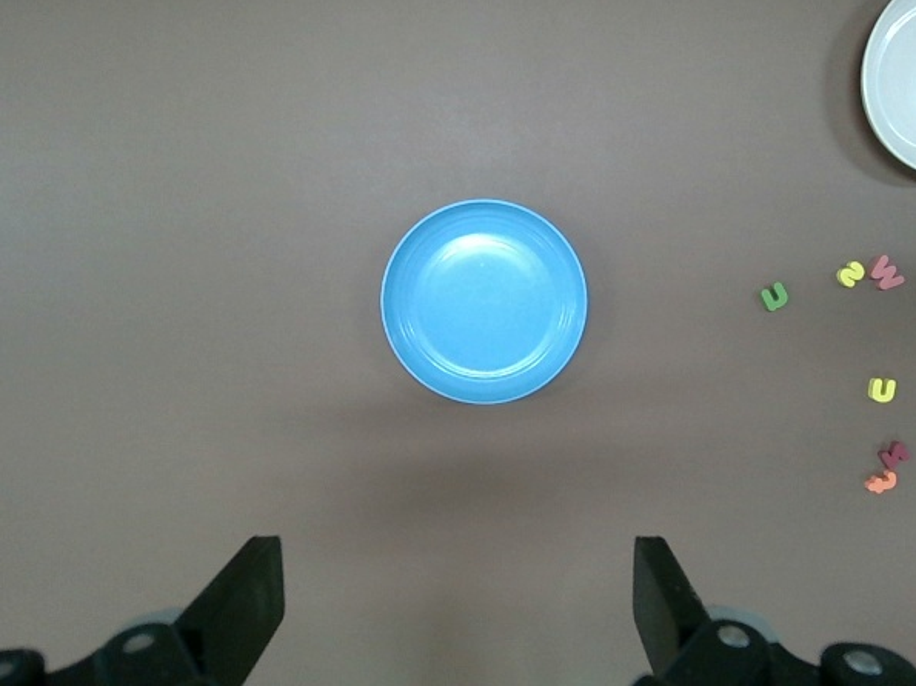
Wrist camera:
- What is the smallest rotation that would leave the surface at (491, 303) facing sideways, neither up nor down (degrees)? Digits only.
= 90
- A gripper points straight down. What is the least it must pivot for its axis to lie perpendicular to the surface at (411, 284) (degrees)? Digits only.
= 22
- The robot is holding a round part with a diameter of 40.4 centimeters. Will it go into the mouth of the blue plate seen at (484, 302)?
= no
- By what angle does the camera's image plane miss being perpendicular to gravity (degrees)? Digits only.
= 9
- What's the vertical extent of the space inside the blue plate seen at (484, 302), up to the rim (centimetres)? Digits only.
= 1.9
